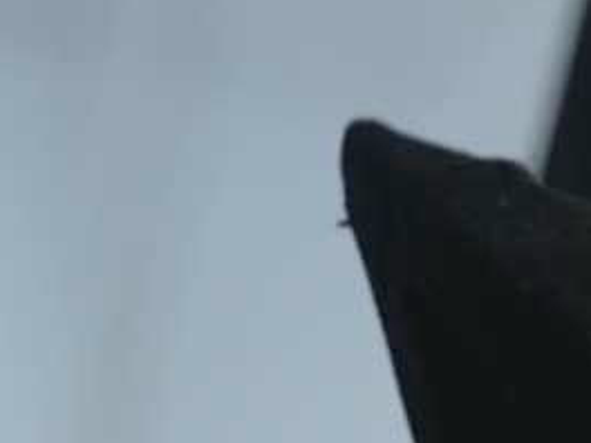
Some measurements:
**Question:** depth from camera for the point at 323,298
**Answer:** 32.6 centimetres

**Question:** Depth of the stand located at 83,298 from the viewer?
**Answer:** 33.0 centimetres

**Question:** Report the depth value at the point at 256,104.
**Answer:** 32.3 centimetres

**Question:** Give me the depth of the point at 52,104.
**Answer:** 32.5 centimetres

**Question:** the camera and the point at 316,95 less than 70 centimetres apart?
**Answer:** Yes

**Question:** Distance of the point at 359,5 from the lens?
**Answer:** 31.9 centimetres

